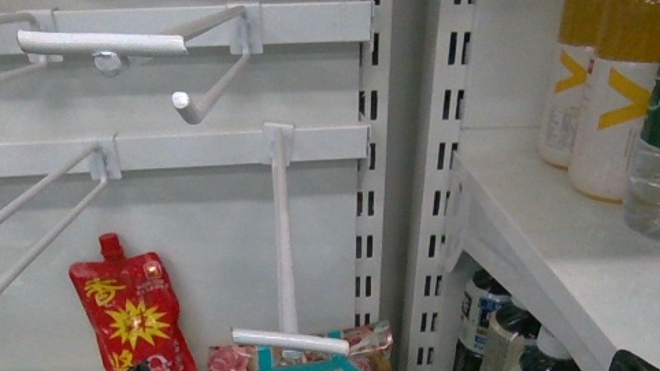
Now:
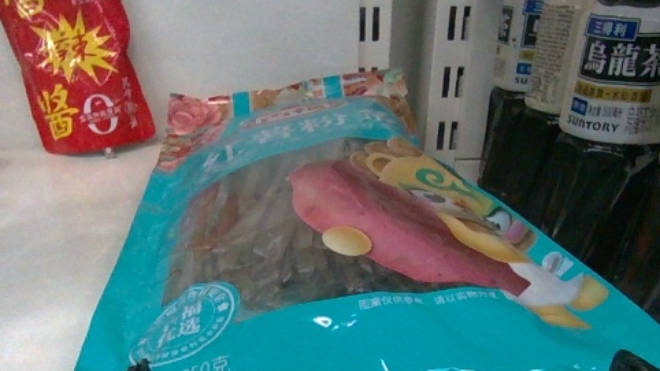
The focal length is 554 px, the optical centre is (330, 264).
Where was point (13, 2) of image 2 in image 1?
[92, 294]
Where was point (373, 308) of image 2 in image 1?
out of view
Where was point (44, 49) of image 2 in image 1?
[115, 326]
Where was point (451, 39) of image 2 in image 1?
[427, 295]
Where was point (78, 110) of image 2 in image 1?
hidden
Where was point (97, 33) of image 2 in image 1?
[155, 311]
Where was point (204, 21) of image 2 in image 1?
[235, 294]
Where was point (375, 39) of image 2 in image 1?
[368, 294]
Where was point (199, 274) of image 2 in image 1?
out of view
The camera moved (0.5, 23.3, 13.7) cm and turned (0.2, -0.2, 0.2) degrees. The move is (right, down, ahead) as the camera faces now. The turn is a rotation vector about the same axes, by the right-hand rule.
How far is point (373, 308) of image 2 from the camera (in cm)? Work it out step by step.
In image 1: out of view, so can't triangulate
Depth by eye ≈ 19.4 cm
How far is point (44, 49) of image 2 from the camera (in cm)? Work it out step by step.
In image 1: (115, 326)
Lens distortion: small
Without the rotation = (115, 326) rotated by (-0.2, 0.2, -0.2) degrees = (117, 329)
Shift in y = 329 - 49 = 280 px
Pixels from centre = 329 - 264 = 65 px
Depth = (focal length · move down - pixels from centre · move ahead) / shift = (554 · 23.3 - 65 · 13.7) / 280 = (12908.2 - 890.5) / 280 = 12017.7 / 280 = 42.9 cm
